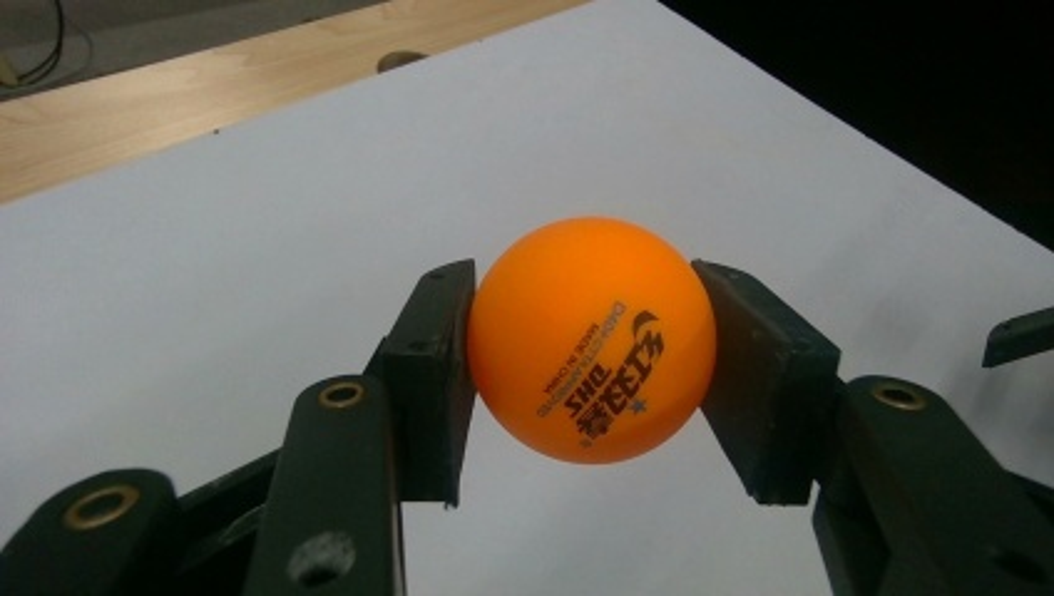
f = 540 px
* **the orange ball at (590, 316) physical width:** 4.1 centimeters
